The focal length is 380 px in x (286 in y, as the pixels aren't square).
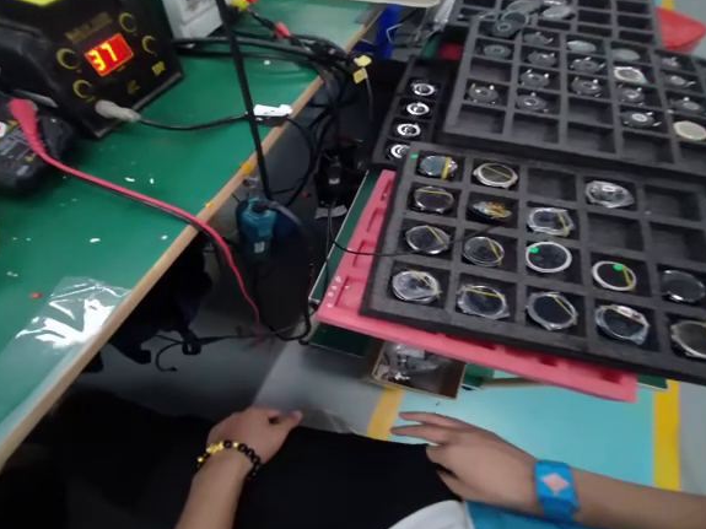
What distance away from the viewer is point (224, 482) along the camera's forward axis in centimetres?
35.9

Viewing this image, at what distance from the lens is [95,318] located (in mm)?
203

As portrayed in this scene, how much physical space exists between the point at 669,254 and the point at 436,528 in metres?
0.458

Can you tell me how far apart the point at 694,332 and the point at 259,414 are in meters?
0.489

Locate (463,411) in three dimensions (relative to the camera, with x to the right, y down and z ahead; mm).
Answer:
(253, 468, 991)

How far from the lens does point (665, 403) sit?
1.120 metres

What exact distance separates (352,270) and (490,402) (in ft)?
2.357

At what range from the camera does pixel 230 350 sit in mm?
883

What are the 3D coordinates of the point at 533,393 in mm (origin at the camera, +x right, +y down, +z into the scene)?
(411, 402, 995)

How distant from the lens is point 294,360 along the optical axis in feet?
3.171

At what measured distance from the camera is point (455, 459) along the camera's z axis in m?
0.409

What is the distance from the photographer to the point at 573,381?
47.8cm

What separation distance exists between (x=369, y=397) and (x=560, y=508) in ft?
1.979

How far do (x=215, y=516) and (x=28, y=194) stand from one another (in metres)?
0.392

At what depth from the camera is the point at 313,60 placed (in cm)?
34.7

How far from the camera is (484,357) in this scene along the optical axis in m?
0.471

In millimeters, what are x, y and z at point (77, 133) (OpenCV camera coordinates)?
(-209, -132, 256)
